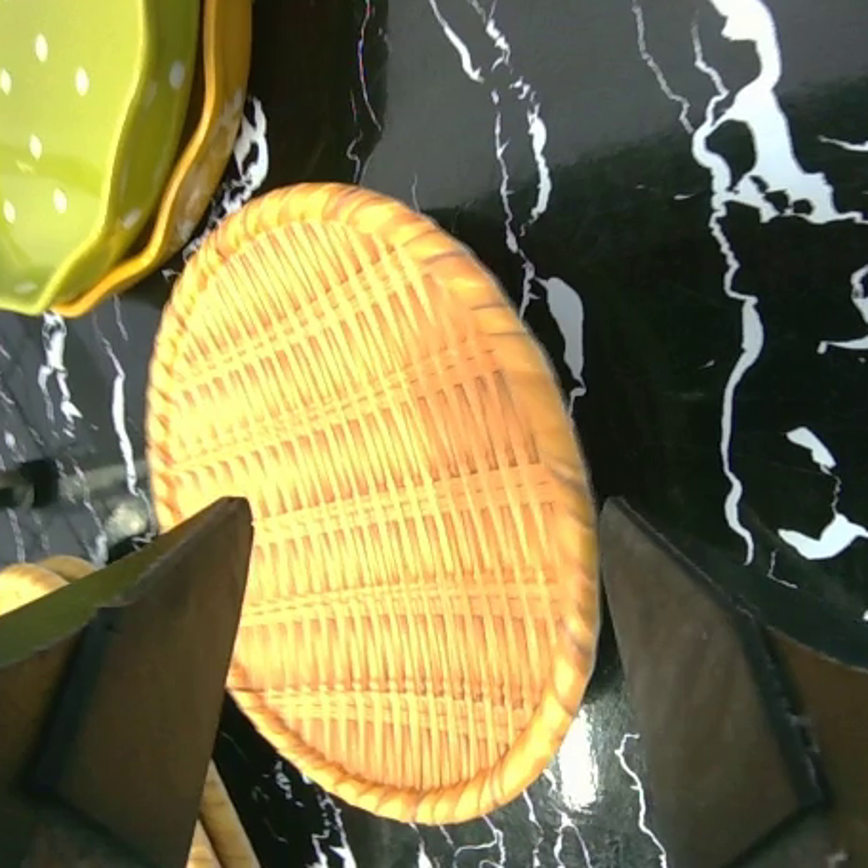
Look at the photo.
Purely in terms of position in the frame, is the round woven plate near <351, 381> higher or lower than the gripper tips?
Higher
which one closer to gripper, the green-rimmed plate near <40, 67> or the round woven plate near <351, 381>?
Nearer: the round woven plate
